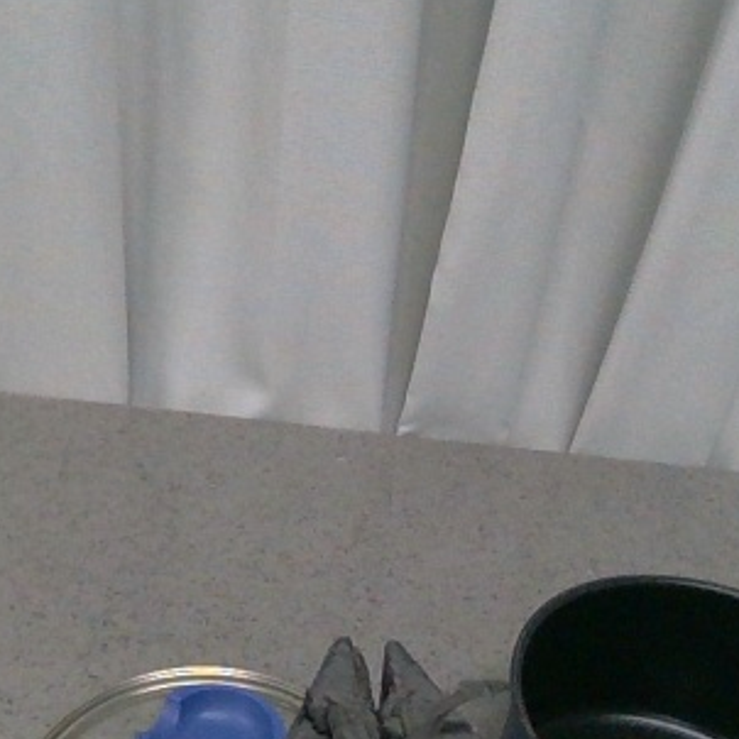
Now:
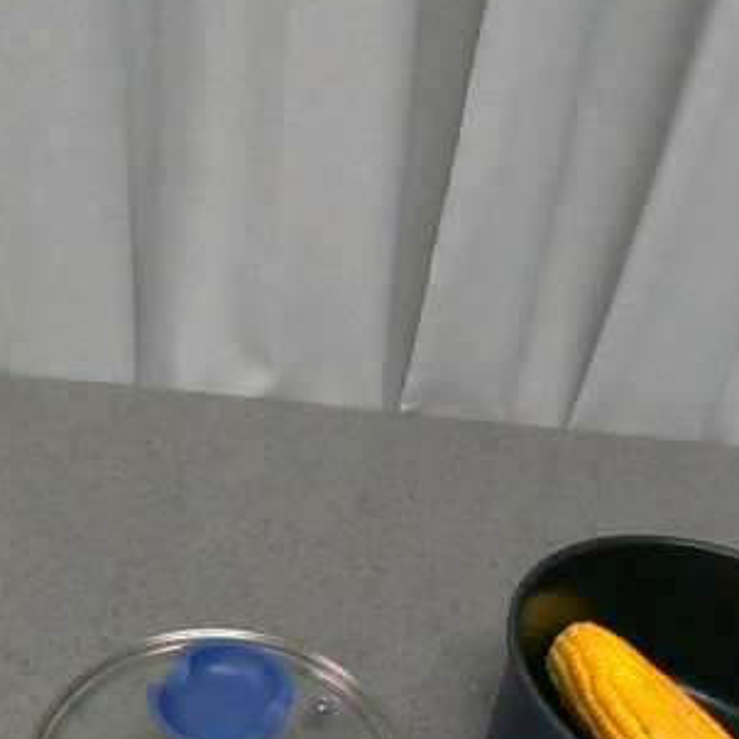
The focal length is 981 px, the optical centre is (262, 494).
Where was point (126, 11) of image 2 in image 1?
[120, 23]
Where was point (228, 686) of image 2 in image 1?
[219, 734]
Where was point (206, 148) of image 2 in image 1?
[202, 164]
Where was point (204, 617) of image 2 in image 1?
[195, 653]
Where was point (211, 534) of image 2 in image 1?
[204, 563]
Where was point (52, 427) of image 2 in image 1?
[42, 448]
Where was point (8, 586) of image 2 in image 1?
out of view
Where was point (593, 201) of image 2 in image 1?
[598, 222]
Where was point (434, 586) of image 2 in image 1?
[432, 619]
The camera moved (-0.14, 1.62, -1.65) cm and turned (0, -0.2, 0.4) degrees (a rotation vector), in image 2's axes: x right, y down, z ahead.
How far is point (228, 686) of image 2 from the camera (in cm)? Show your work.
In image 1: (219, 734)
Lens distortion: small
Without the rotation = (219, 734) rotated by (0, 0.2, -0.4) degrees = (224, 734)
Disparity in y = 734 − 686 = 48 px
Pixels from centre = 734 − 494 = 240 px
Depth = (focal length × move down − pixels from centre × move ahead) ÷ disparity = (981 × 1.62 − 240 × (-1.65)) ÷ 48 = (1589.22 − (-396)) ÷ 48 = 1985.22 ÷ 48 = 41.4 cm
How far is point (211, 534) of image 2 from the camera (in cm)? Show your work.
In image 1: (204, 563)
Lens distortion: small
Without the rotation = (204, 563) rotated by (0, 0.2, -0.4) degrees = (208, 563)
Disparity in y = 563 − 534 = 29 px
Pixels from centre = 563 − 494 = 69 px
Depth = (focal length × move down − pixels from centre × move ahead) ÷ disparity = (981 × 1.62 − 69 × (-1.65)) ÷ 29 = (1589.22 − (-113.85)) ÷ 29 = 1703.07 ÷ 29 = 58.7 cm
